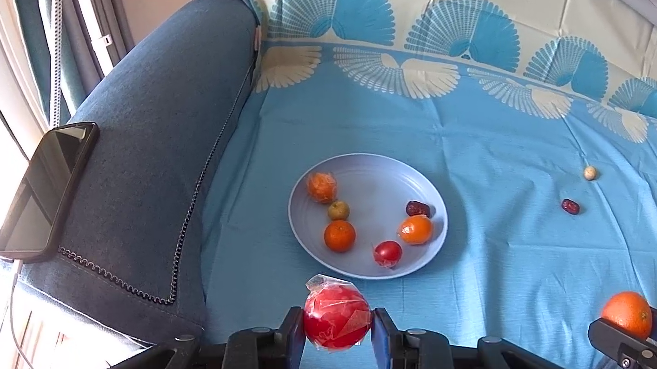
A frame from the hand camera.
teleop here, will the smooth pale plate at (377, 187) fit between the pads at 8 centimetres open?
No
Do you think the smooth pale plate at (377, 187) or the round red fruit at (387, 253) is closer to the camera?
It's the round red fruit.
Between the black phone at (49, 159) and the small beige fruit at (338, 209), which is nearer the lens?
The black phone is closer to the camera.
